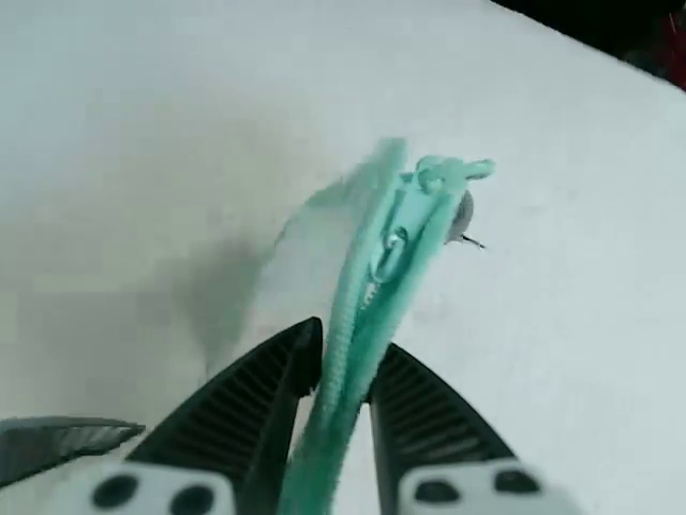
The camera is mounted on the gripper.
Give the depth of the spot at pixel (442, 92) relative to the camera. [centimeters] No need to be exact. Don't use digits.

Thirty-eight centimetres

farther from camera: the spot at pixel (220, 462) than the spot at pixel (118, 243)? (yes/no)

No

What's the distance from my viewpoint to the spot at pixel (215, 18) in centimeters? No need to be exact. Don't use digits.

Thirty-eight centimetres

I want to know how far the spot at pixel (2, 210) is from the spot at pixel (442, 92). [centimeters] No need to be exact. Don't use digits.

Thirty-three centimetres

